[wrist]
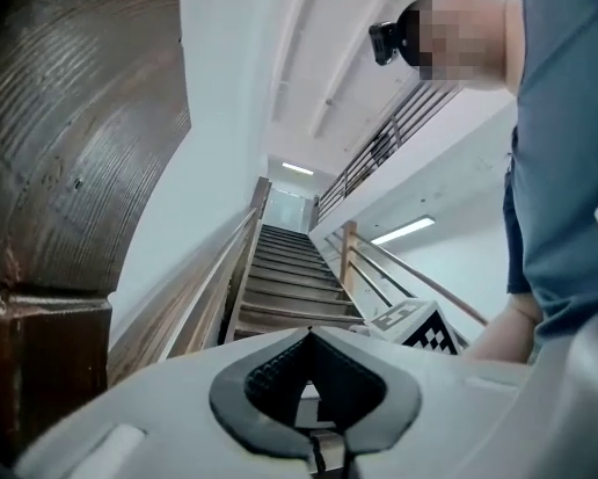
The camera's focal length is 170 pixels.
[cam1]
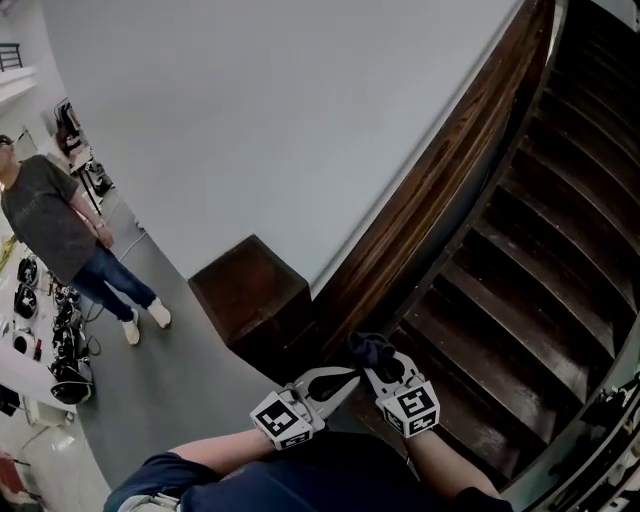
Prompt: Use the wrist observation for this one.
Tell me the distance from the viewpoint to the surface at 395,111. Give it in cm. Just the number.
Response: 189

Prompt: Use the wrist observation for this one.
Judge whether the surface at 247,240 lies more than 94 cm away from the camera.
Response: yes

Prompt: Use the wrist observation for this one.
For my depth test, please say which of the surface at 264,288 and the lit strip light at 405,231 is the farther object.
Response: lit strip light at 405,231

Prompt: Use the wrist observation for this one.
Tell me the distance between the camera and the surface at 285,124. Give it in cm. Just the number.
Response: 497

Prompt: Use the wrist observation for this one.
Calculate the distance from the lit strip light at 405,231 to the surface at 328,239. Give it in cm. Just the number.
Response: 146

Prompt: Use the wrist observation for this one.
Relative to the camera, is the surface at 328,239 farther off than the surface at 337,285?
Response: yes

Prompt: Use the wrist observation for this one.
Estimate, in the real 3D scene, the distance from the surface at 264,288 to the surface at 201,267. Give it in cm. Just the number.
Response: 135

